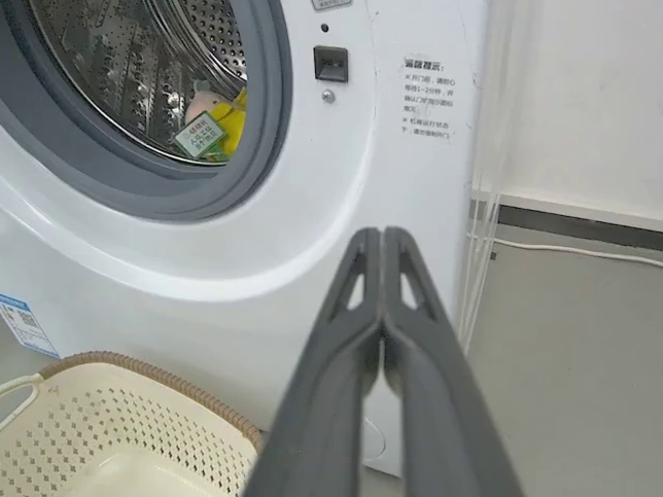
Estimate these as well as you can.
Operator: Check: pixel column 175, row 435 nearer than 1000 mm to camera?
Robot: Yes
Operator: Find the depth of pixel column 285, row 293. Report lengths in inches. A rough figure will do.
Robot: 17 in
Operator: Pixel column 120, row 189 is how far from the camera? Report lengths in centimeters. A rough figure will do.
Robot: 49 cm
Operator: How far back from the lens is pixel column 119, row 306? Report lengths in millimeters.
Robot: 571 mm
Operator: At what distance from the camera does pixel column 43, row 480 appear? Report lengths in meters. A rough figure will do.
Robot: 0.59 m
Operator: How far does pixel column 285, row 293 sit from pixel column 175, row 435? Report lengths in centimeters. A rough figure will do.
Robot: 26 cm
